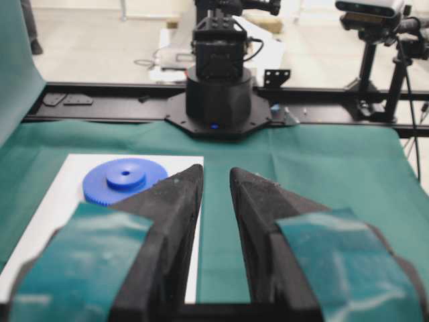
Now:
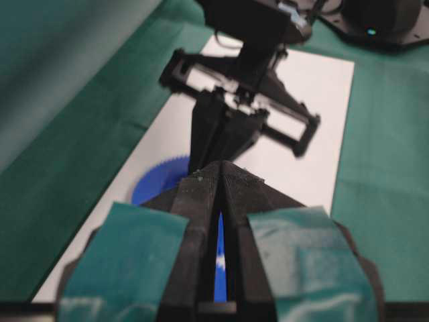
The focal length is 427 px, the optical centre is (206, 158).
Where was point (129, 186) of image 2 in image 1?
out of view
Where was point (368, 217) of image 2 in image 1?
[232, 300]
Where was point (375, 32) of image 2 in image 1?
[217, 126]
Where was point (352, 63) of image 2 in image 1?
[202, 157]
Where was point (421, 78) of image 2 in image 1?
[262, 159]
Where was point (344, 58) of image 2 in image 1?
[193, 154]
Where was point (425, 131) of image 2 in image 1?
hidden
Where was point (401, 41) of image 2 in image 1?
[240, 130]
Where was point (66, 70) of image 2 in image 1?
out of view
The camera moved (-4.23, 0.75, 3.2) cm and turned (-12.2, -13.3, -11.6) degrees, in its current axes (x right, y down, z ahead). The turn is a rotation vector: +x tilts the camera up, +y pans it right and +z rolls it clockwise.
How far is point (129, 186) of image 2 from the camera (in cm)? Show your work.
Same point in image 1: out of view, so can't triangulate
Depth by eye ≈ 38.3 cm
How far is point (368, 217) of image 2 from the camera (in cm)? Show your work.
Same point in image 1: (232, 300)
Lens distortion: small
With the camera's turn undone = (232, 300) rotated by (12.2, 13.3, 11.6) degrees = (310, 220)
Shift in x = 310 − 368 = -58 px
Pixels from centre = 310 − 206 = 104 px
Depth = (focal length × move right − pixels from centre × move ahead) ÷ shift = (427 × (-4.23) − 104 × 3.2) ÷ (-58) = (-1806.21 − 332.8) ÷ (-58) = -2139.01 ÷ (-58) = 36.9 cm
